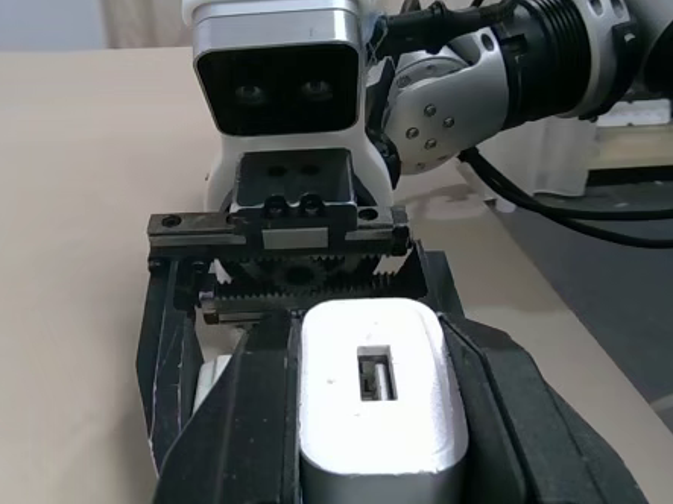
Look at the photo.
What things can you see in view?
I can see a silvery-white block with a rectangular slot, black gripper fingers, another robot arm with a gripper, black cables and a beige table.
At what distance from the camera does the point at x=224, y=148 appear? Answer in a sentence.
I'd say 18.8 centimeters.
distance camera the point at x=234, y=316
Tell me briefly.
About 19.3 centimeters from the camera.
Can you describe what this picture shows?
Black gripper fingers are around a silvery-white rounded block with a small rectangular opening, with a white and silver robot arm and its black gripper facing the camera over a beige table.
